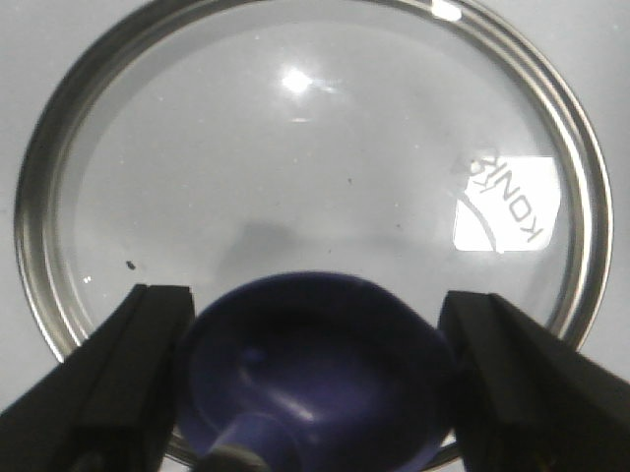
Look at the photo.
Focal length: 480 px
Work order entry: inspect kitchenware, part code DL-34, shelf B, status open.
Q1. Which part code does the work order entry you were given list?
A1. The part code listed is DL-34.

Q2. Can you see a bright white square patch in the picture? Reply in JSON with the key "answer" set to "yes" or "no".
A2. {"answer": "yes"}

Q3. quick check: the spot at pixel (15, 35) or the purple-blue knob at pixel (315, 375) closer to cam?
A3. The purple-blue knob at pixel (315, 375)

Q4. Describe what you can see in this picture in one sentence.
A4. A shiny, dark purple-blue rounded object sits between two dark gripper fingers, over a round grey surface with a metallic rim that looks like a pot lid.

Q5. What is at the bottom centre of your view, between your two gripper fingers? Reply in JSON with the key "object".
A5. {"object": "shiny dark purple-blue rounded knob"}

